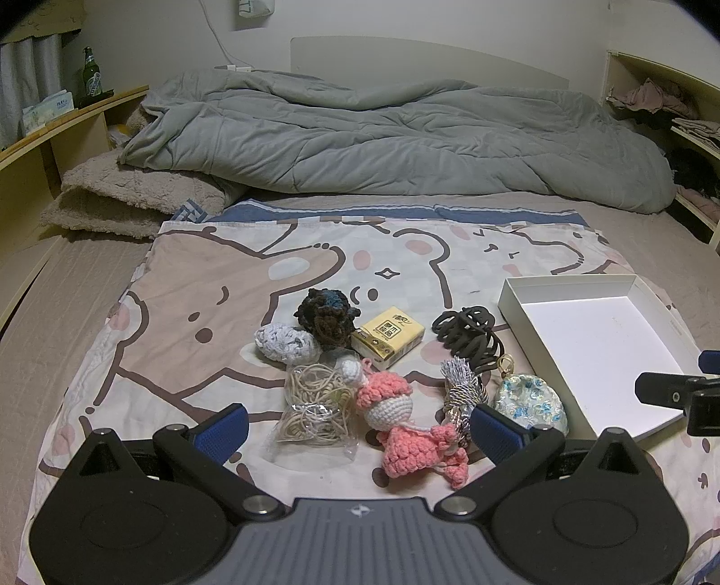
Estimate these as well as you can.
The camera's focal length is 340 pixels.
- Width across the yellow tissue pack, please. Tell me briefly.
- Maybe 7.5 cm.
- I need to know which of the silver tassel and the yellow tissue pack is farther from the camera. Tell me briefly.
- The yellow tissue pack is further away.
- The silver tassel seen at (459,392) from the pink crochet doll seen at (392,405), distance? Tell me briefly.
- Roughly 7.8 cm.
